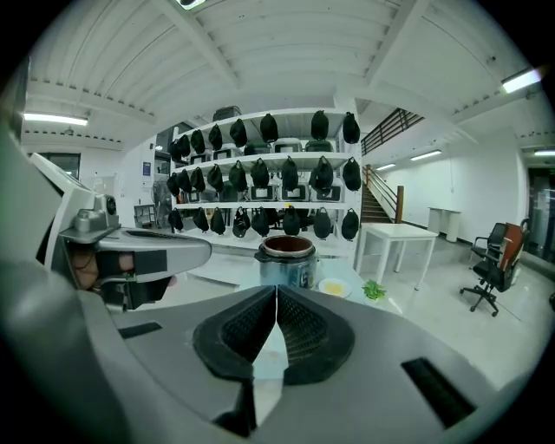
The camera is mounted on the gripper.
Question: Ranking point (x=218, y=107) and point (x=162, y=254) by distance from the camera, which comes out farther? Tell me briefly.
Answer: Farther: point (x=218, y=107)

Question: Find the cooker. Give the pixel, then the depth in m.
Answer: (x=286, y=259), 0.47 m

